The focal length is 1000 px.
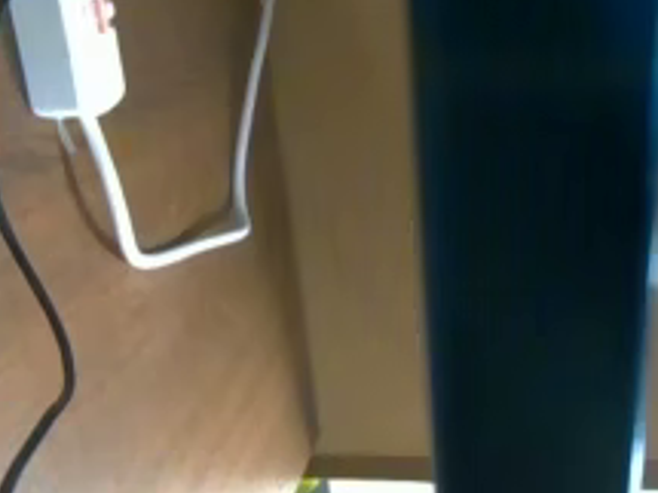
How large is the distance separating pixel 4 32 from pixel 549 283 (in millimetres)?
491

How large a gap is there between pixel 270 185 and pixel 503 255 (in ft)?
2.838

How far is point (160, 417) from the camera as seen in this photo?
0.646 meters

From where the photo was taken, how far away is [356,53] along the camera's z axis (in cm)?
90.3

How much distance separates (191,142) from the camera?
725 mm

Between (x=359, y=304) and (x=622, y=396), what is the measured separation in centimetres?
92.6

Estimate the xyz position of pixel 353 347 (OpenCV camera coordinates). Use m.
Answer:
(0.027, 0.099, 0.988)

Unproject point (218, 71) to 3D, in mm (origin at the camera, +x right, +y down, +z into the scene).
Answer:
(-77, -129, 790)

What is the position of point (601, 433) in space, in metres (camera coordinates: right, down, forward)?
(0.014, 0.010, 0.050)

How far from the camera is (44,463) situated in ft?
1.679

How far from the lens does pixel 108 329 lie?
23.21 inches

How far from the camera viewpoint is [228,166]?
31.18 inches

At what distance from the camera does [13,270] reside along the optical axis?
1.632 feet

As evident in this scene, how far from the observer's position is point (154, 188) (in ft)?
2.173

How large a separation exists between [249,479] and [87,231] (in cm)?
31.4

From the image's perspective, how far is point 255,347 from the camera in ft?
2.742

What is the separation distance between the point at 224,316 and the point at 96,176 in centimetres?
21.8
